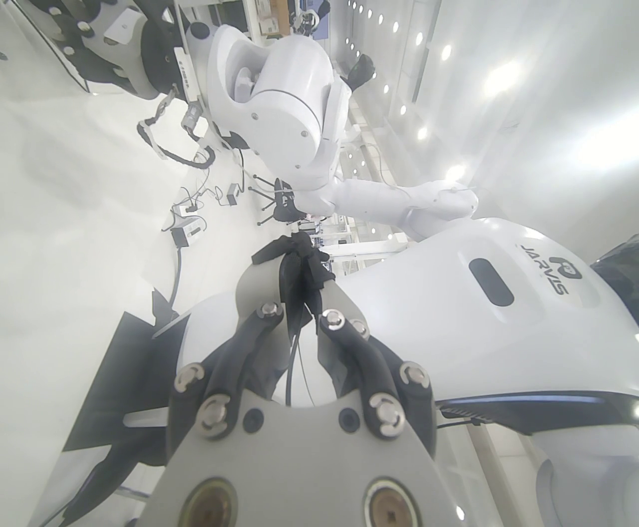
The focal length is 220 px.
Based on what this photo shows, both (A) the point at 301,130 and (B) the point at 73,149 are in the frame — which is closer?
(A) the point at 301,130

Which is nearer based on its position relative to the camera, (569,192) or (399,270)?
(399,270)

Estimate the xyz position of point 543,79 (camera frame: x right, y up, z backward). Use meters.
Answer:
(3.059, 2.361, -2.886)

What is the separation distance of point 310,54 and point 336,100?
1.81 inches

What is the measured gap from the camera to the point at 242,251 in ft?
8.372

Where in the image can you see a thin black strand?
(291,360)

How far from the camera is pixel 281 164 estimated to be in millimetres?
243

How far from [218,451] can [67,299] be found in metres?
0.283

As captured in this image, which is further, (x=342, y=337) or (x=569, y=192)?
(x=569, y=192)

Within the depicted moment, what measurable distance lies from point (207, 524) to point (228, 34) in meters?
0.289

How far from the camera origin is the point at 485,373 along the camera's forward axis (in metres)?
0.257

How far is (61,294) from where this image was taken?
0.222 metres

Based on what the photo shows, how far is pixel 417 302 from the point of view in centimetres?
31.0

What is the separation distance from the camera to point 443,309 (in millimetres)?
293

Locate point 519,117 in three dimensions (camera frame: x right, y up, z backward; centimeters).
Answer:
(304.6, 207.4, -319.2)

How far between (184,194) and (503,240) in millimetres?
1789

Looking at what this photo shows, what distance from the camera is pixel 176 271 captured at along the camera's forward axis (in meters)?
1.406

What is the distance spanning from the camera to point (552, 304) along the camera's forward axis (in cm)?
24.1
